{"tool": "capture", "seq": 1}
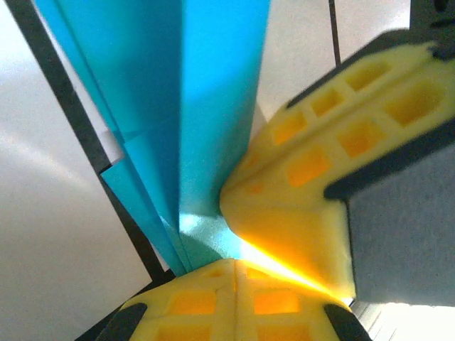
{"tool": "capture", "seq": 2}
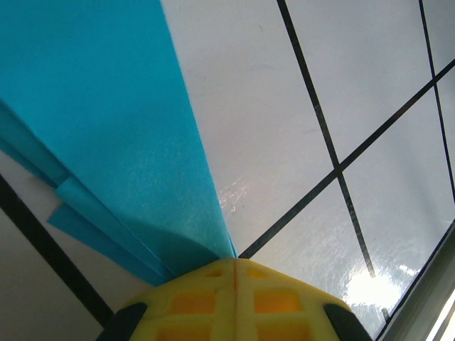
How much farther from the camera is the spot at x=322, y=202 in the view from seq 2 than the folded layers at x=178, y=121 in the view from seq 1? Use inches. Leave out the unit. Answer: 2.0
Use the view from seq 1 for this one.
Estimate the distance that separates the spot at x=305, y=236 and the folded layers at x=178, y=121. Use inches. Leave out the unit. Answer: 1.5
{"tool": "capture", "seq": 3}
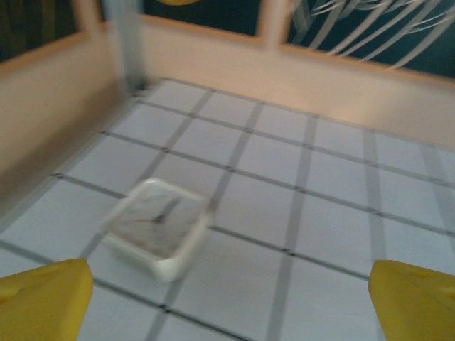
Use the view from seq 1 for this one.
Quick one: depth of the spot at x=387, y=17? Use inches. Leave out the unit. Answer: 5.3
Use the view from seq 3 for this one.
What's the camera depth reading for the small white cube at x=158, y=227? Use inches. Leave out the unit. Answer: 10.8
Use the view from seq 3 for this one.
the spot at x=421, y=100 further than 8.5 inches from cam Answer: Yes.
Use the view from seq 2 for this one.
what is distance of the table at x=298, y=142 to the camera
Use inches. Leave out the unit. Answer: 4.2
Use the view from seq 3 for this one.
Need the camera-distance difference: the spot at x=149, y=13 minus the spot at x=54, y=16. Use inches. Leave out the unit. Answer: 4.7
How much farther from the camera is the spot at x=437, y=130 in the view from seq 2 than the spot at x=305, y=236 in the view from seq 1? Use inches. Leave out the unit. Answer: 4.3
